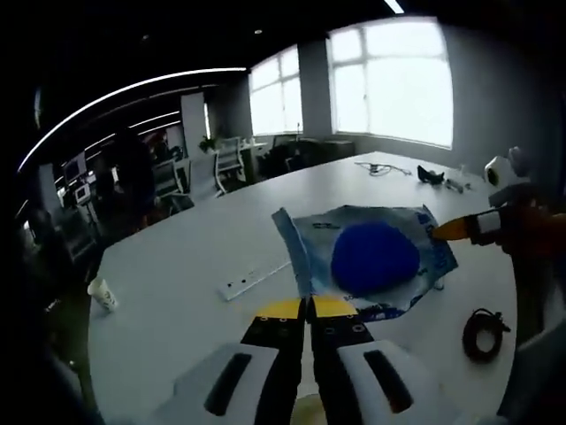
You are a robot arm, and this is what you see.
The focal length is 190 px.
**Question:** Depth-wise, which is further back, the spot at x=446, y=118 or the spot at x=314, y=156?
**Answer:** The spot at x=314, y=156

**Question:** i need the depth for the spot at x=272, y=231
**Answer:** 0.55 meters

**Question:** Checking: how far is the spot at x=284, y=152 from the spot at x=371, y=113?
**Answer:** 1.33 meters

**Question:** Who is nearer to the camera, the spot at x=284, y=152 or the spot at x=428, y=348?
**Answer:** The spot at x=428, y=348

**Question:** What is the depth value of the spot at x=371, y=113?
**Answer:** 2.06 meters

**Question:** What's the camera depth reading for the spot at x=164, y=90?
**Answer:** 2.89 meters

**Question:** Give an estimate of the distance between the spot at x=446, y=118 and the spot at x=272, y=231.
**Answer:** 2.18 meters

